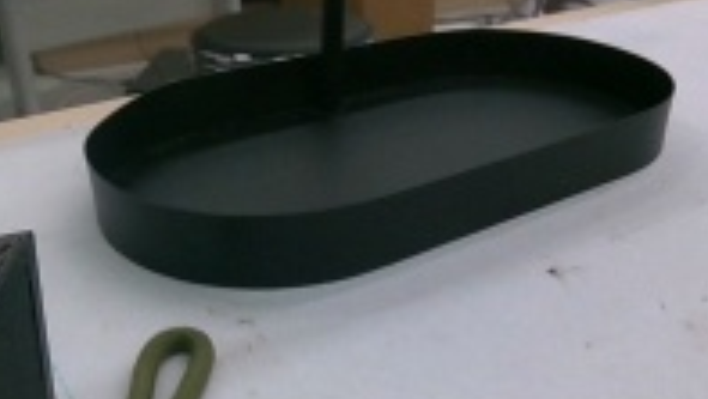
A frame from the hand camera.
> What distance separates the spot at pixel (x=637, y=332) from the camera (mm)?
256 millimeters
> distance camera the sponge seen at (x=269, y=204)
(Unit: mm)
I can't find the sponge in this picture.
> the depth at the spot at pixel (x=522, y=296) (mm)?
276 millimeters
